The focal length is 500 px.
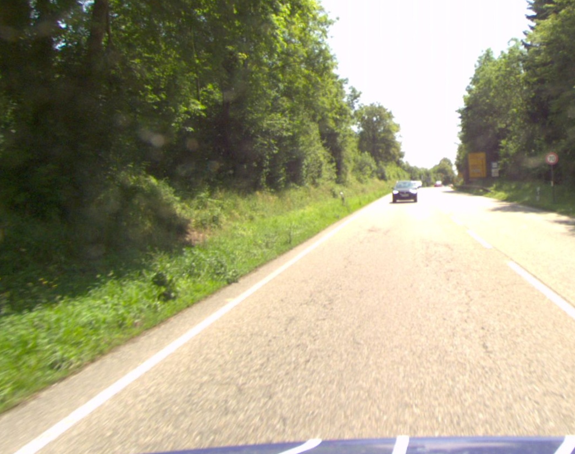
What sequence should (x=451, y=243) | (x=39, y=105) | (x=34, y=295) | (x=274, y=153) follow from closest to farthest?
(x=34, y=295) → (x=39, y=105) → (x=451, y=243) → (x=274, y=153)

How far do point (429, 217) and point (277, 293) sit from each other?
1375 cm

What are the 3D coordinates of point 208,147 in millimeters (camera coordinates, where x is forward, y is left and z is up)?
(20839, 2849, 3203)

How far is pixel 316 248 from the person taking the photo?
1292 centimetres

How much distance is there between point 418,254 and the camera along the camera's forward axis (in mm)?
10777

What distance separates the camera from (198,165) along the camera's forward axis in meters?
21.2

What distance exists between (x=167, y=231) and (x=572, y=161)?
92.0 feet

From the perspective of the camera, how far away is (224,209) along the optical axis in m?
18.3

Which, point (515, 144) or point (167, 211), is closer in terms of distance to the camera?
point (167, 211)

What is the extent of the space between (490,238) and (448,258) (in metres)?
3.55

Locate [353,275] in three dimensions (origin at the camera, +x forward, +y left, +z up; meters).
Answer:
(8.93, -1.24, -0.86)

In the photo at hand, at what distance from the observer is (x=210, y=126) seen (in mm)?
24307

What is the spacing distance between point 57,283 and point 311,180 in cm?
2827

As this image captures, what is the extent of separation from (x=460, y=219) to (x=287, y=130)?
1137 centimetres

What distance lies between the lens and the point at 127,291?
7.66 meters

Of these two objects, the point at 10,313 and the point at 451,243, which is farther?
the point at 451,243

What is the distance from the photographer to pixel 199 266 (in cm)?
851

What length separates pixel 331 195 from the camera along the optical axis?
36298 millimetres

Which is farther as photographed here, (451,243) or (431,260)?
(451,243)

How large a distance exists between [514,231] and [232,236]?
336 inches

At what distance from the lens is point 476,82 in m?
61.4

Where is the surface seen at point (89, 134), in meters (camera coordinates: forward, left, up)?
(11.78, 3.98, 2.01)

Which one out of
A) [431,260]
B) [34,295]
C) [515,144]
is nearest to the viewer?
[34,295]
